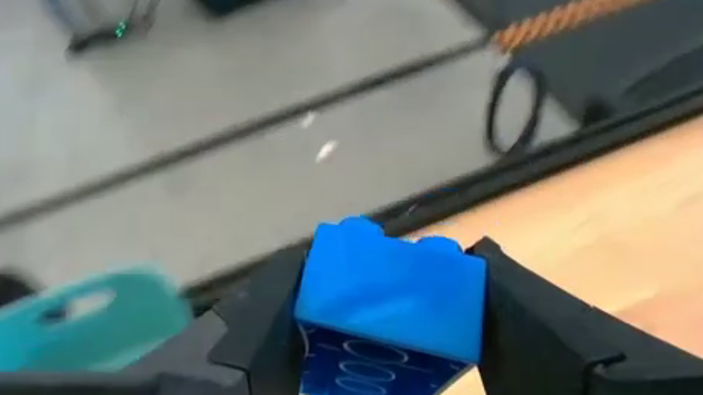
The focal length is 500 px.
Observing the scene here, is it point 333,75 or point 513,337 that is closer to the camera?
point 513,337

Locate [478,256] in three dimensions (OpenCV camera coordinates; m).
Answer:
(0.024, 0.011, 0.096)

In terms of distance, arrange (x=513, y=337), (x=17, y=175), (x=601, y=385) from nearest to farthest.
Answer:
(x=601, y=385) < (x=513, y=337) < (x=17, y=175)

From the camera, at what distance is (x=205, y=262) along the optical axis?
1440mm

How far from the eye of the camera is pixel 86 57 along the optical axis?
2.226 metres

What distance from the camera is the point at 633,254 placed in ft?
1.150

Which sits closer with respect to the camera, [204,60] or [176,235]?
[176,235]

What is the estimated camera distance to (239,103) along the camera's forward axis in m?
1.849

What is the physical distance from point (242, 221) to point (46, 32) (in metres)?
1.761

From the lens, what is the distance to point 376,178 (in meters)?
1.529

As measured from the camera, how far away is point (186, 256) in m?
1.461

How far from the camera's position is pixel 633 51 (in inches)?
63.93

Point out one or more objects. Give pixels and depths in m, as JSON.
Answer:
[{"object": "blue block", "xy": [388, 313], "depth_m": 0.090}]

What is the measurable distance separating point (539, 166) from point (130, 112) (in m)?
1.849

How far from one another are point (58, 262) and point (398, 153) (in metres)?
1.114

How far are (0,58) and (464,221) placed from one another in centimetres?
273.1

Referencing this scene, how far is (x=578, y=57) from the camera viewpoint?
164.8 cm

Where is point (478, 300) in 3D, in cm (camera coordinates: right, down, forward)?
(2.2, 1.8, 8.8)
